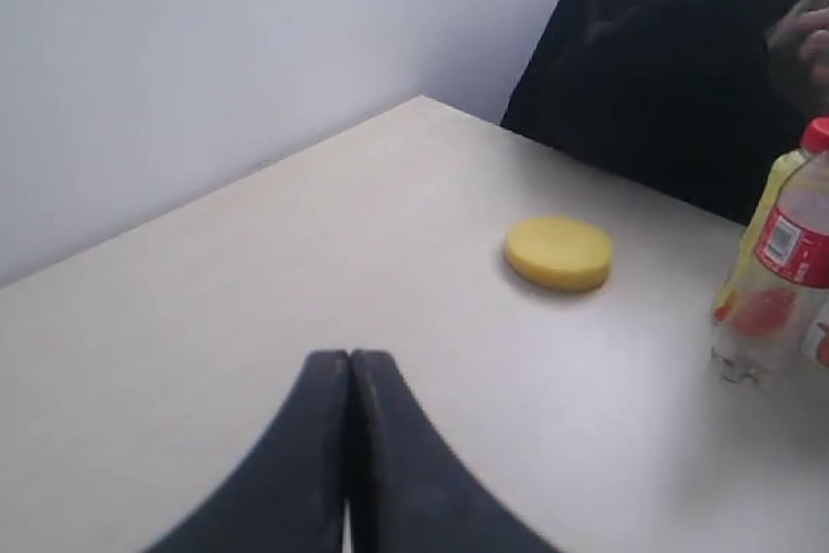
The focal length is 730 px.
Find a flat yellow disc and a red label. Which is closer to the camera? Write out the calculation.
Flat yellow disc: pixel (559, 254), depth: about 69.3 cm
Red label: pixel (787, 275), depth: about 52.1 cm
Compare the depths: 52.1 < 69.3
Closer: red label
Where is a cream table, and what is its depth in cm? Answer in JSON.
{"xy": [247, 287], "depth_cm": 67.2}
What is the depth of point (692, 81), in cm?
75.2
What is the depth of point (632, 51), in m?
0.750
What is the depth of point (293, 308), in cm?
65.3
